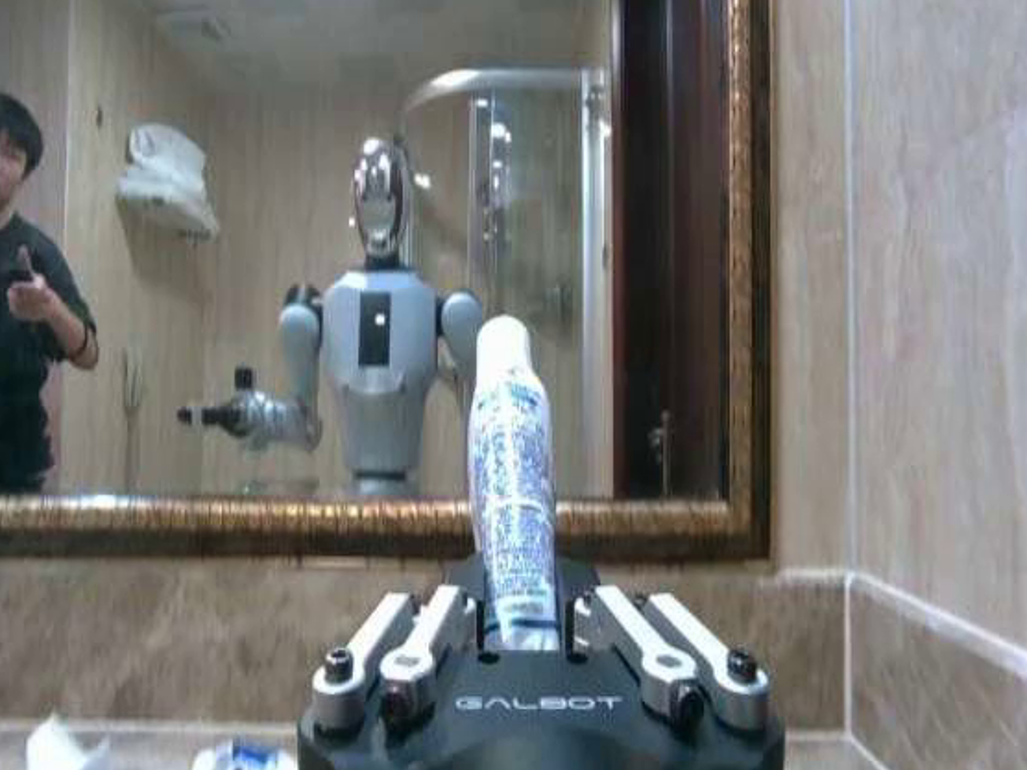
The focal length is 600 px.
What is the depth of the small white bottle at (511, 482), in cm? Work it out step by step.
Real size ≈ 3.2 cm
Edge pixels: (470, 485), (553, 481)
Size in pixels = sqrt((553 - 470)^2 + (485 - 481)^2) = 83 px
Depth = focal length * real size / size in pixels = 600 * 3.2 / 83 = 23.1 cm
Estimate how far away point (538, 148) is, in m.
2.48
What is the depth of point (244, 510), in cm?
61.7
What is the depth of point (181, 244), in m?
2.86
